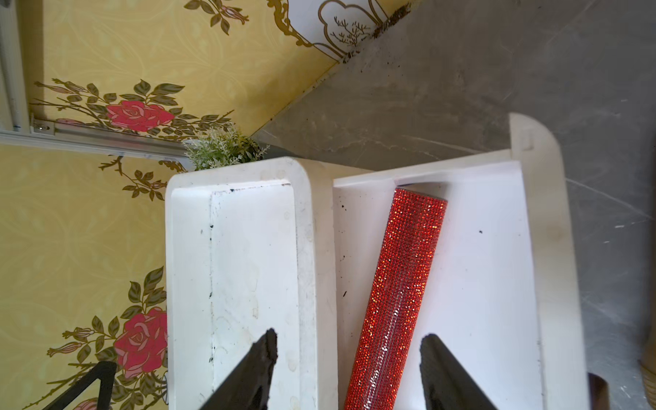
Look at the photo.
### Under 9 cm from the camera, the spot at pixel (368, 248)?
Nope.

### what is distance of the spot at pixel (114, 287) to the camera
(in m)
About 0.596 m.

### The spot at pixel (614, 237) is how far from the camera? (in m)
About 0.223 m.

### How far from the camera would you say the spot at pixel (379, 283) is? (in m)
About 0.199 m.

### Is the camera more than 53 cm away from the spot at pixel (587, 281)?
Nope.

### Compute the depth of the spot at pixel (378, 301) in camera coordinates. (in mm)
About 199 mm.

